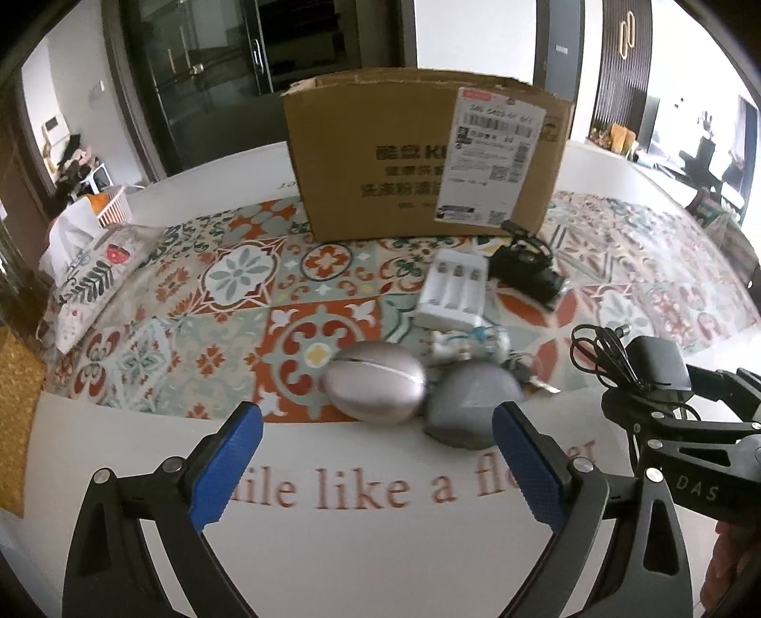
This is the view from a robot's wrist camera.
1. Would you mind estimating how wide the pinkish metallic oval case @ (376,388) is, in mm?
63 mm
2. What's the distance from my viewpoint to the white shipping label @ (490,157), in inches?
8 in
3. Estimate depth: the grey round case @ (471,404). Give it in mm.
148 mm
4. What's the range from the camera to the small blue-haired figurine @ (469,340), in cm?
18 cm
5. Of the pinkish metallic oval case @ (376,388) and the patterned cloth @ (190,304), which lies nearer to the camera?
the pinkish metallic oval case
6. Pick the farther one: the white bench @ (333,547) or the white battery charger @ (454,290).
the white battery charger
